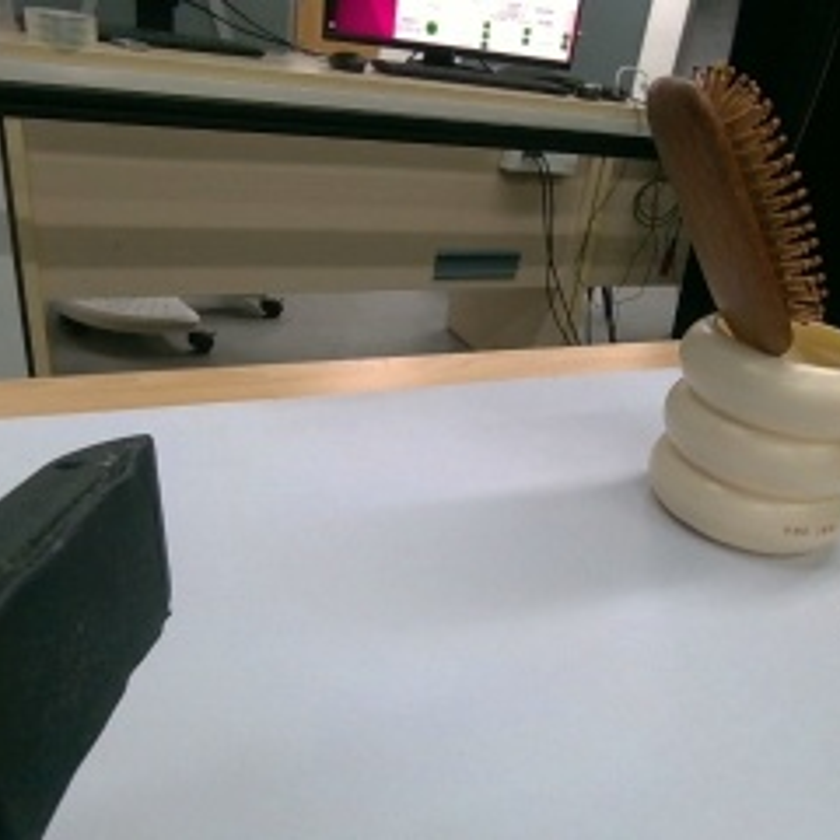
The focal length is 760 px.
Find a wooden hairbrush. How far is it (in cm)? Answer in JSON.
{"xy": [733, 176], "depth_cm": 29.6}
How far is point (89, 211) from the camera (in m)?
1.333
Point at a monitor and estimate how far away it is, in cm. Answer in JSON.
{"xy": [502, 40], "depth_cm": 177.9}
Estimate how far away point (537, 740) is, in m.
0.257
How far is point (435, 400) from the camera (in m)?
0.490
